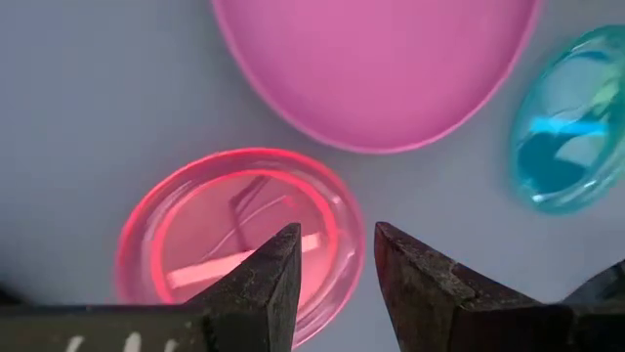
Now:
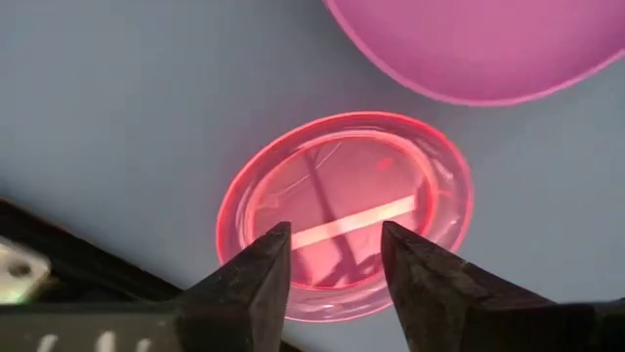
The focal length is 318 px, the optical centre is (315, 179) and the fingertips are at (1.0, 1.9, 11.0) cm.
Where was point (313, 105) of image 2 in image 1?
[227, 140]
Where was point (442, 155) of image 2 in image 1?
[338, 197]
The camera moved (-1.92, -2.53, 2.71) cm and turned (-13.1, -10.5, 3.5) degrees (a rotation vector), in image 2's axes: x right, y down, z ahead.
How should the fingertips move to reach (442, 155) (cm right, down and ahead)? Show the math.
Same point in image 1: (338, 197)
Lens distortion: small
Corrected for the turn = (338, 197) rotated by (13.1, 10.5, -3.5) degrees = (398, 120)
Disparity in x = 398 - 442 = -44 px
Pixels from centre = 398 - 315 = 83 px
Depth = (focal length * move right - pixels from centre * move ahead) / disparity = (318 * (-1.92) - 83 * 2.71) / (-44) = (-610.56 - 224.93) / (-44) = -835.49 / (-44) = 19.0 cm
Right of the camera = (x - centre x) * depth / focal length = (442 - 315) * 19.0 / 318 = 7.6 cm
Down from the camera = (y - centre y) * depth / focal length = (155 - 179) * 19.0 / 318 = -1.4 cm
Offset = (right, down, depth) - fingertips = (7.6, -1.4, 19.0) - (1.0, 1.9, 11.0) = (6.6, -3.3, 8.0) cm
Between the fingers? no
